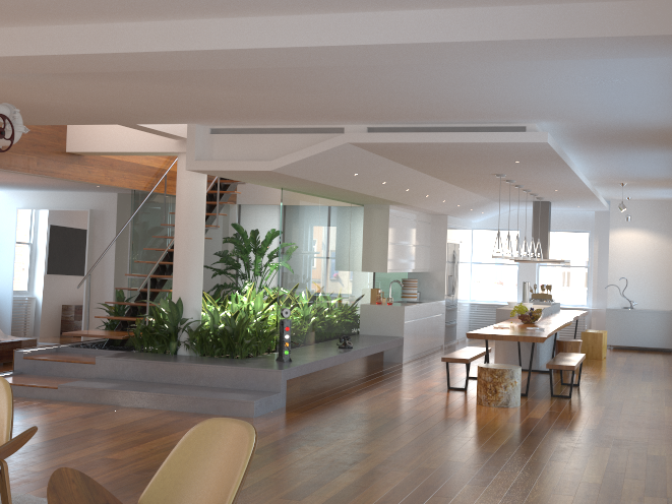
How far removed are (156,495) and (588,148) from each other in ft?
21.3

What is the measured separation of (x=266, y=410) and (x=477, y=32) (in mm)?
4966

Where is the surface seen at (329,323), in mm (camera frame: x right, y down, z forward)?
(-75, 952, 12032)

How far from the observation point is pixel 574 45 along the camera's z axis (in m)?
4.54

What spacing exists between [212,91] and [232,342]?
11.8 ft

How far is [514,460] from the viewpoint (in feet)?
22.1

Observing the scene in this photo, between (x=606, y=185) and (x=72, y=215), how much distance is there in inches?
321

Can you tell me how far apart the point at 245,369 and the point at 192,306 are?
1326mm

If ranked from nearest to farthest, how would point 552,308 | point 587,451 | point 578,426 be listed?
point 587,451, point 578,426, point 552,308

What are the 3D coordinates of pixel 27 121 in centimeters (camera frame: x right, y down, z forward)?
(-298, -127, 902)

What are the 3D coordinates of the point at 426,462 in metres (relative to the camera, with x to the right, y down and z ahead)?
(0.67, 1.55, 6.62)

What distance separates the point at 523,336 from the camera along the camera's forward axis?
9.66m

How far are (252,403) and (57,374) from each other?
2592mm

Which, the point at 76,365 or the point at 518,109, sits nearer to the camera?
the point at 518,109

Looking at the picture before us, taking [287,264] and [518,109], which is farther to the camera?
[287,264]

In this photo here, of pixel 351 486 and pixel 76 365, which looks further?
pixel 76 365

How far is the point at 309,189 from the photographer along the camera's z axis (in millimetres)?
10579

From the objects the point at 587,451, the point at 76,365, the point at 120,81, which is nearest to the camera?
the point at 120,81

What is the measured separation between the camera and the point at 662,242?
1598cm

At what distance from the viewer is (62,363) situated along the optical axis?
9725 mm

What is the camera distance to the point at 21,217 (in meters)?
14.5

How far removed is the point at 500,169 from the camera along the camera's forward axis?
9861mm

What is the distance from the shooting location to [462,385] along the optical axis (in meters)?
10.7
